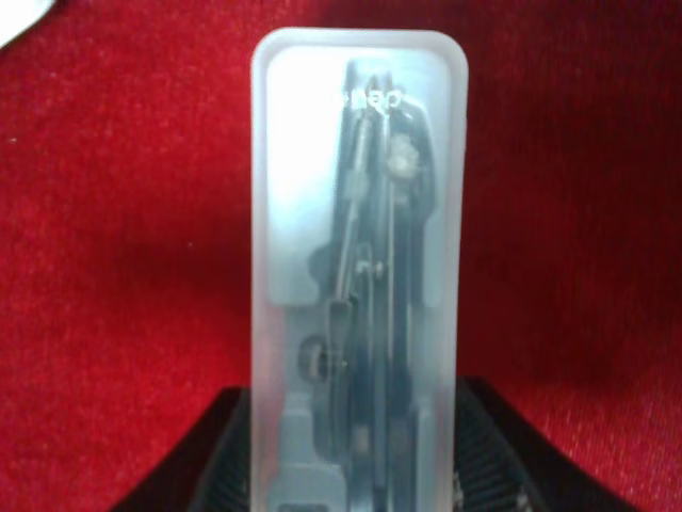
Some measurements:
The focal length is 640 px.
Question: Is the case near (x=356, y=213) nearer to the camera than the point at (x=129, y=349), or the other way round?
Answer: the case near (x=356, y=213)

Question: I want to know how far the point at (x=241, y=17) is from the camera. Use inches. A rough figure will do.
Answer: around 5 in

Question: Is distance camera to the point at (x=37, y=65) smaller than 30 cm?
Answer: yes

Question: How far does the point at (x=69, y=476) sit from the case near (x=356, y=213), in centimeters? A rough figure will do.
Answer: around 8 cm

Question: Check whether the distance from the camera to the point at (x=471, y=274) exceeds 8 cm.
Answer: yes

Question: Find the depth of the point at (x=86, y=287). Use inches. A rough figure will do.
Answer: around 5 in

